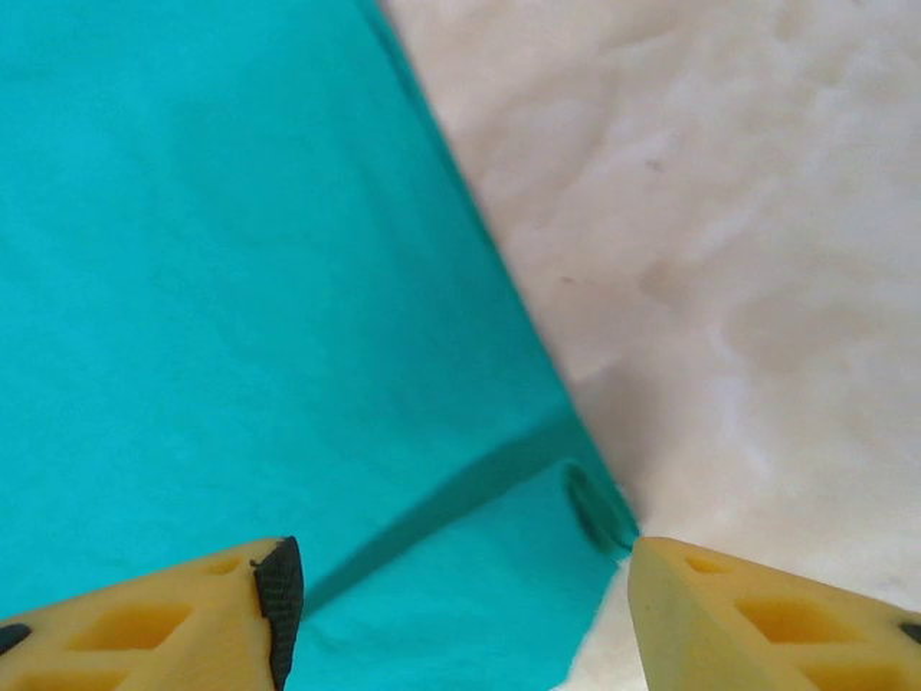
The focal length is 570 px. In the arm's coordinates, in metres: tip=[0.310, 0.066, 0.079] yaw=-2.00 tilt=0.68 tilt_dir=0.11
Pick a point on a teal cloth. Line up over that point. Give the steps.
Teal cloth: at (266, 334)
Going straight down, the gripper lands at: (540, 518)
Gap right in the picture: about -0.100 m
Gap up in the picture: about 0.053 m
Picture right, in the arm's axes = (cos(yaw), sin(yaw)) = (cos(-2.00), sin(-2.00)) = (-0.416, -0.909)
Picture up, in the arm's axes = (-sin(yaw), cos(yaw)) = (0.909, -0.416)
Move = gap right * picture right + gap up * picture up = -0.100 * (-0.416, -0.909) + 0.053 * (0.909, -0.416) = (0.090, 0.069) m
Target = tip + move = (0.310, 0.066) + (0.090, 0.069) = (0.400, 0.135) m
Length of the move = sqrt(0.090^2 + 0.069^2) = 0.113 m
Lined up before the move (within 0.02 m)? 0.113 >= 0.02, so no
